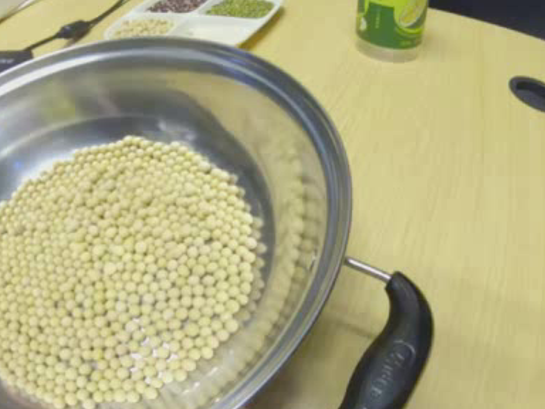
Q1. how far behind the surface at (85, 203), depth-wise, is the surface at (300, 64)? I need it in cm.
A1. About 15 cm

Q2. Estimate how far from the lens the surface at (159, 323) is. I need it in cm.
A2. About 20 cm

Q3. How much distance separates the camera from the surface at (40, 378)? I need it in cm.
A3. About 18 cm

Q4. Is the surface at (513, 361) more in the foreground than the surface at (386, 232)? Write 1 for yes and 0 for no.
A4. 1

